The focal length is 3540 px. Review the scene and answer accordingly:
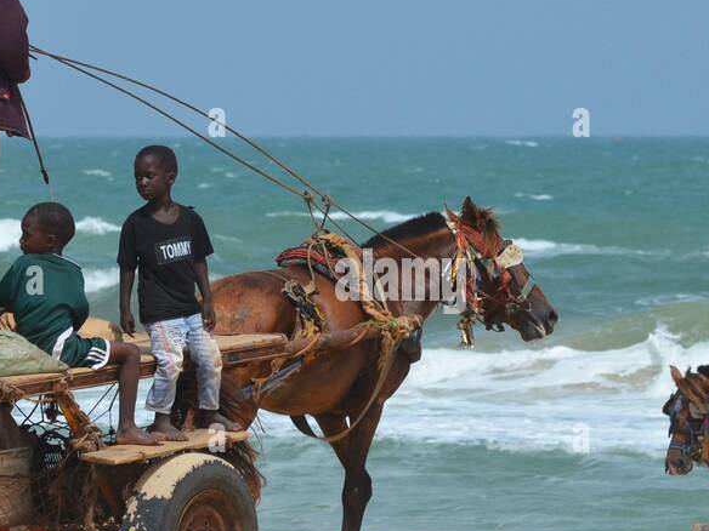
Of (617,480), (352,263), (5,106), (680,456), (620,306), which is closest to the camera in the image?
(5,106)

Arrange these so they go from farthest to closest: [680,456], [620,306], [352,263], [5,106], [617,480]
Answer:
[620,306] → [617,480] → [680,456] → [352,263] → [5,106]

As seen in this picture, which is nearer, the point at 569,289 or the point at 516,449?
the point at 516,449

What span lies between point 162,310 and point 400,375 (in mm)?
4146

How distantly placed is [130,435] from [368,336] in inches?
149

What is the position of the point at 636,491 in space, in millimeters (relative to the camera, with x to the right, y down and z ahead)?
(2623, 2104, 32807)

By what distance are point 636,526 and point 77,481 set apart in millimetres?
14337

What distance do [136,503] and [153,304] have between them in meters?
1.14

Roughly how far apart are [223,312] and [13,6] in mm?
4062

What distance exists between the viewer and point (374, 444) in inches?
1532

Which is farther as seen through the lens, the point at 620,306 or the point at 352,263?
the point at 620,306

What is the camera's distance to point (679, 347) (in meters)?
55.4

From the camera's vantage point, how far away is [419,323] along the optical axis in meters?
20.2

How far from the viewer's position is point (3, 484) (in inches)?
601

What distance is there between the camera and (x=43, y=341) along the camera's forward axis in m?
15.4

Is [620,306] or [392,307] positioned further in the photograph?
[620,306]

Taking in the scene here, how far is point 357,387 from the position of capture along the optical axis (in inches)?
785

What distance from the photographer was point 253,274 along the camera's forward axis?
19.2 meters

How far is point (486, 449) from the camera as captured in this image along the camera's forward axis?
37.6 metres

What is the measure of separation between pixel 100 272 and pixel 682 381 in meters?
53.3

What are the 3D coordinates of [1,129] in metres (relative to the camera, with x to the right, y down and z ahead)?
(-1.50, -0.58, 15.11)

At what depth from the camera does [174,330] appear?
16385 mm

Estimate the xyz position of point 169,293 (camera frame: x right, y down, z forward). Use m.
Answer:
(-0.85, 0.13, 16.28)
